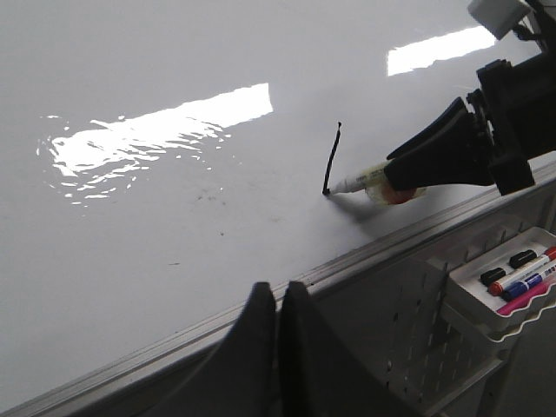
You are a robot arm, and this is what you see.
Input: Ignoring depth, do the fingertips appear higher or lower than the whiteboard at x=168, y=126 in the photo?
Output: lower
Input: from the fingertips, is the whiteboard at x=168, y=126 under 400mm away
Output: yes
